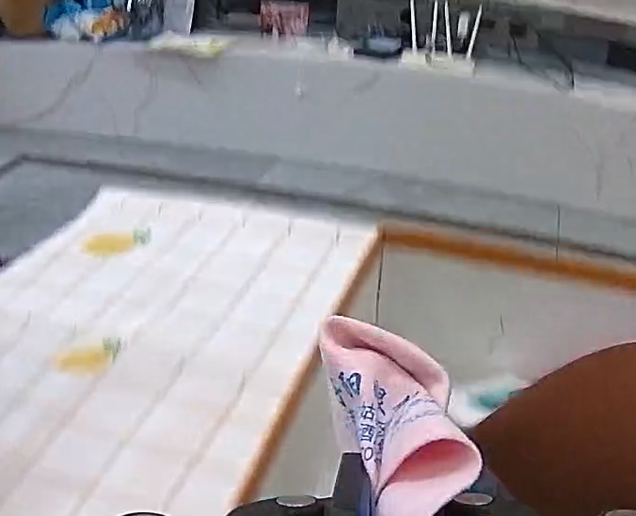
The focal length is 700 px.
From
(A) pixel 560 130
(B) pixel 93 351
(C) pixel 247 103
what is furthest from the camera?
(C) pixel 247 103

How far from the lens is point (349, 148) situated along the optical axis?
1.85m

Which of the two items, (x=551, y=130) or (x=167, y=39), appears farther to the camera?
(x=167, y=39)

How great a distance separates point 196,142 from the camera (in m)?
1.99

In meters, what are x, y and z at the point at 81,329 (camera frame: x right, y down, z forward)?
(-0.186, 0.053, 0.526)

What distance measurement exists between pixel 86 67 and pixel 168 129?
1.105ft

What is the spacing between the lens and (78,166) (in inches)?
74.22

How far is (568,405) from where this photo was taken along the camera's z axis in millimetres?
168

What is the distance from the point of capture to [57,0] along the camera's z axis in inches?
80.07

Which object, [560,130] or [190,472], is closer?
[190,472]

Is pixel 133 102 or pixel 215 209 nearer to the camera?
pixel 215 209

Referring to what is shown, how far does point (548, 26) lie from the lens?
1.78m

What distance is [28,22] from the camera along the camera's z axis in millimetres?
2045

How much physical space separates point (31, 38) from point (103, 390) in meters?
1.97

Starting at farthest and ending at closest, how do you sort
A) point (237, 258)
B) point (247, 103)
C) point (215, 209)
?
point (247, 103)
point (215, 209)
point (237, 258)

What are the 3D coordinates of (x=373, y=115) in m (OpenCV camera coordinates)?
(0.138, -0.371, 1.788)

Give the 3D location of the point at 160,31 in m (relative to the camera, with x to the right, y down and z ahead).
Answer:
(-0.475, -0.673, 1.975)

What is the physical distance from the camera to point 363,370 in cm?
14.7

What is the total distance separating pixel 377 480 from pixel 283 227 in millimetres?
557

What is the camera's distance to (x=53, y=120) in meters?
2.12

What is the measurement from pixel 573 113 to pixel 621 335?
1.34 meters

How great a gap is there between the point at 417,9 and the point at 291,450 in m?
1.74

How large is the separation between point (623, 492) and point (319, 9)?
77.98 inches
